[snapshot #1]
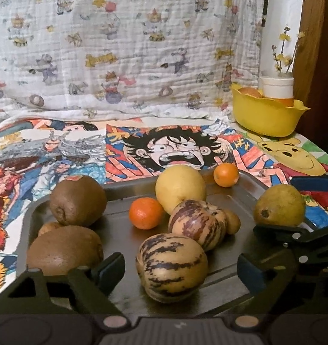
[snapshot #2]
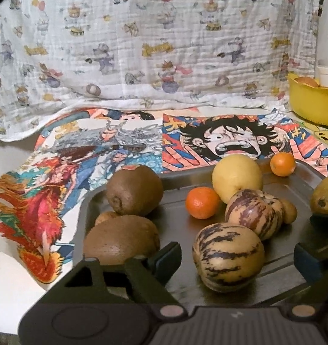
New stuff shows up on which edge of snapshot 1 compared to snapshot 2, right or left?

right

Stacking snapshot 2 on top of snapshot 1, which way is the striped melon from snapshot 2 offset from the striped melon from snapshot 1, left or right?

right

